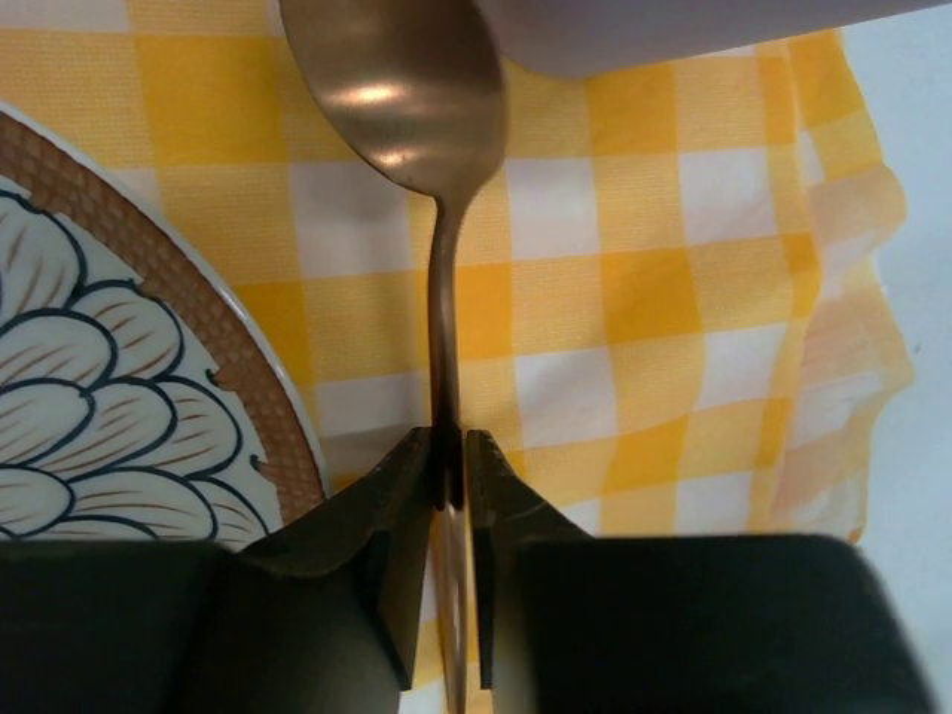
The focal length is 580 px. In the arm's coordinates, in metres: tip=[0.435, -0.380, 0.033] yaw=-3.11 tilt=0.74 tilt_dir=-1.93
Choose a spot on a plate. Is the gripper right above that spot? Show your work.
Plate: at (153, 420)
Where the gripper would land: (456, 428)
Offset right in the image: about -0.069 m
Offset up in the image: about 0.009 m
Image right, in the arm's axes = (cos(yaw), sin(yaw)) = (cos(-3.11), sin(-3.11)) = (-1.000, -0.032)
Image up, in the arm's axes = (-sin(yaw), cos(yaw)) = (0.032, -1.000)
Move = offset right * image right + offset up * image up = -0.069 * (-1.000, -0.032) + 0.009 * (0.032, -1.000) = (0.069, -0.007) m
Target = tip + move = (0.435, -0.380) + (0.069, -0.007) = (0.504, -0.387) m
Distance to move = sqrt(0.069^2 + (-0.007)^2) = 0.069 m
Lined up (within 0.02 m)? 0.069 >= 0.02, so no
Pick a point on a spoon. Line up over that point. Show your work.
Spoon: at (402, 73)
Where the gripper would land: (456, 428)
Offset right in the image: about -0.015 m
Offset up in the image: about 0.078 m
Image right, in the arm's axes = (cos(yaw), sin(yaw)) = (cos(-3.11), sin(-3.11)) = (-1.000, -0.032)
Image up, in the arm's axes = (-sin(yaw), cos(yaw)) = (0.032, -1.000)
Move = offset right * image right + offset up * image up = -0.015 * (-1.000, -0.032) + 0.078 * (0.032, -1.000) = (0.017, -0.078) m
Target = tip + move = (0.435, -0.380) + (0.017, -0.078) = (0.452, -0.458) m
Distance to move = sqrt(0.017^2 + (-0.078)^2) = 0.080 m
Lined up to begin with (within 0.02 m)? 0.080 >= 0.02, so no
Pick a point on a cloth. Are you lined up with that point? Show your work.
Cloth: at (682, 350)
Where the gripper would land: (456, 428)
Offset right in the image: about 0.063 m
Offset up in the image: about 0.017 m
Image right, in the arm's axes = (cos(yaw), sin(yaw)) = (cos(-3.11), sin(-3.11)) = (-1.000, -0.032)
Image up, in the arm's axes = (-sin(yaw), cos(yaw)) = (0.032, -1.000)
Move = offset right * image right + offset up * image up = 0.063 * (-1.000, -0.032) + 0.017 * (0.032, -1.000) = (-0.062, -0.019) m
Target = tip + move = (0.435, -0.380) + (-0.062, -0.019) = (0.373, -0.399) m
Distance to move = sqrt((-0.062)^2 + (-0.019)^2) = 0.065 m
Lined up (within 0.02 m)? 0.065 >= 0.02, so no
